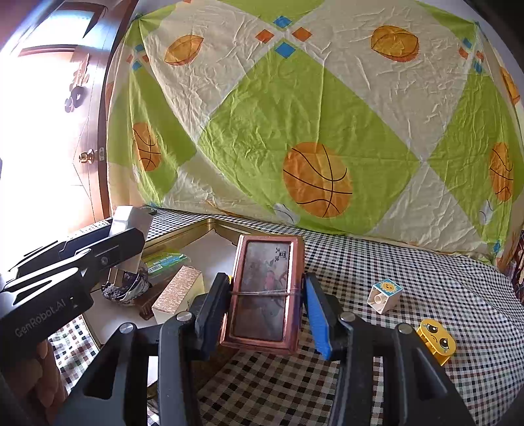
The real width of the copper-framed box seen at <284, 346> is roughly 40 mm.
The camera is separated from the copper-framed box seen at <284, 346> by 91 mm.
The distance between the lens and the checkered cloth seen at <253, 383> is 137 mm.
The z-distance from the camera to the basketball-print sheet seen at <370, 119> is 332 mm.
A straight line from the checkered cloth seen at <253, 383> to the basketball-print sheet seen at <370, 119> would be 469 mm long.
